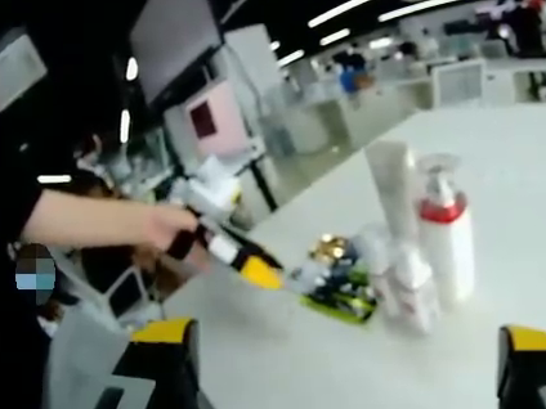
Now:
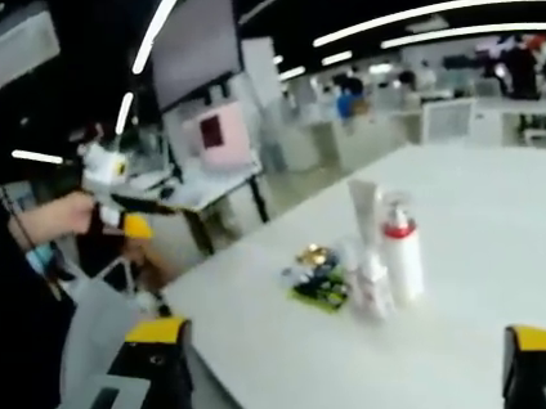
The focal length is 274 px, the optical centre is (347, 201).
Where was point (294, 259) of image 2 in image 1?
[306, 254]
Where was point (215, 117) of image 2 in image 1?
[205, 103]
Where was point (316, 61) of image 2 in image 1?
[314, 42]
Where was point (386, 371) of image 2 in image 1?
[438, 404]
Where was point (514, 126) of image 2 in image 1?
[525, 87]
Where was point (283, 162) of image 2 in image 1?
[292, 146]
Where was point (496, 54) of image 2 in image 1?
[498, 16]
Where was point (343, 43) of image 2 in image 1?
[339, 20]
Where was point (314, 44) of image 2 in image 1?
[310, 25]
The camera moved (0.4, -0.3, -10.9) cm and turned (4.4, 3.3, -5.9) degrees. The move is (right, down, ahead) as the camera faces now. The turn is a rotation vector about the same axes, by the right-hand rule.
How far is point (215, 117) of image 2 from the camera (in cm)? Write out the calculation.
Same point in image 1: (205, 103)
Lens distortion: too large to triangulate
Estimated depth ≈ 83.9 cm
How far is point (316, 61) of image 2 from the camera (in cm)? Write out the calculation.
Same point in image 1: (314, 42)
Lens distortion: too large to triangulate
Estimated depth ≈ 479.2 cm
